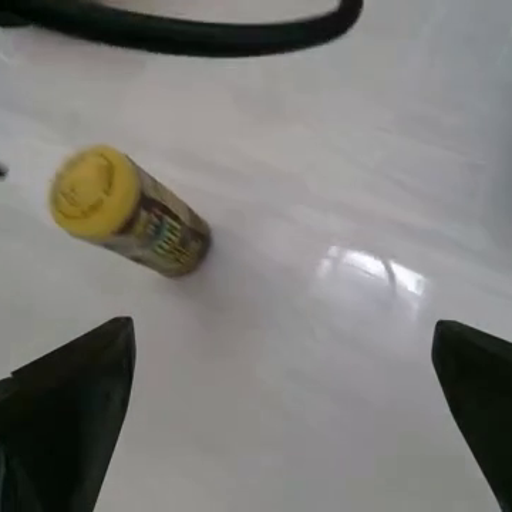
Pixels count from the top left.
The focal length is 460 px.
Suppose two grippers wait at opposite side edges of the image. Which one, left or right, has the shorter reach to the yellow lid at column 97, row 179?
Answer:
left
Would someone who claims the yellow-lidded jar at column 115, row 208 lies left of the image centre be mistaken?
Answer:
no
